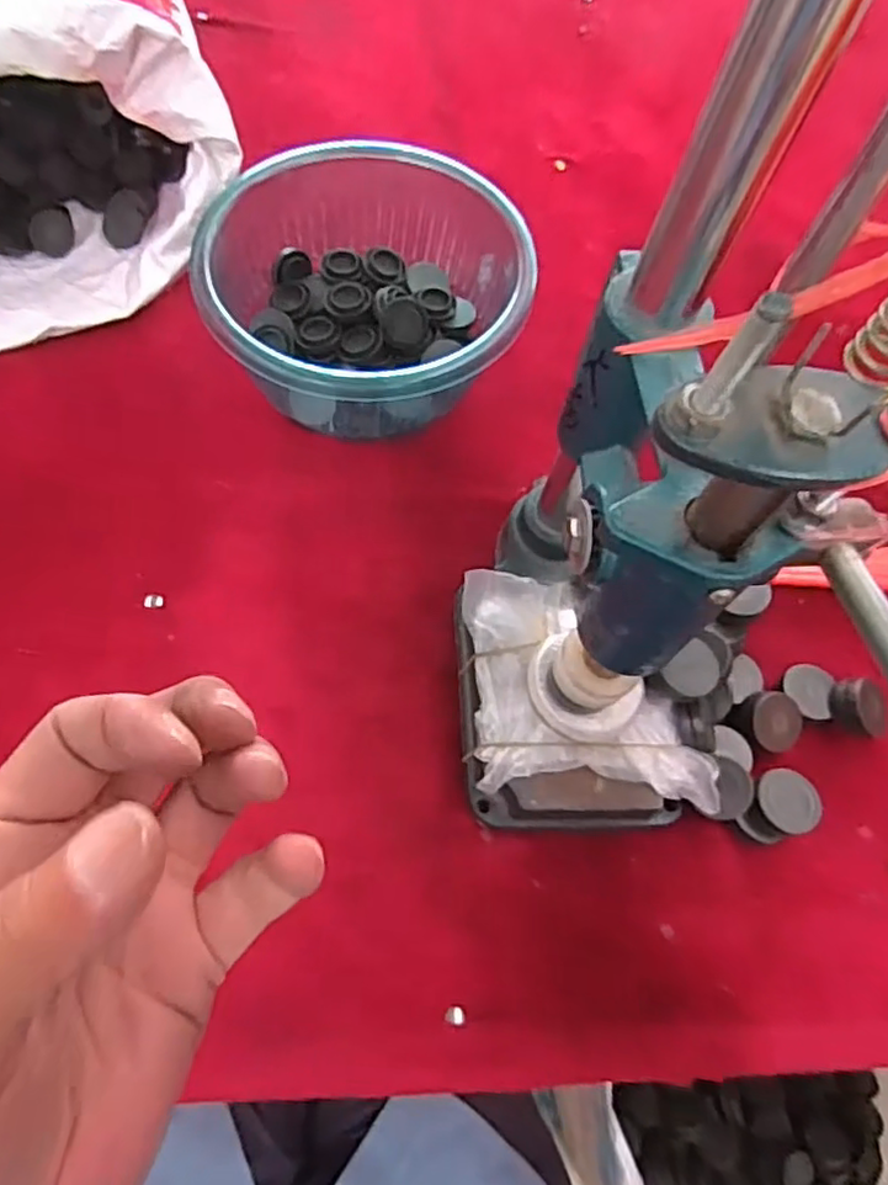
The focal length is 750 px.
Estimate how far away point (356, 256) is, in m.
0.458
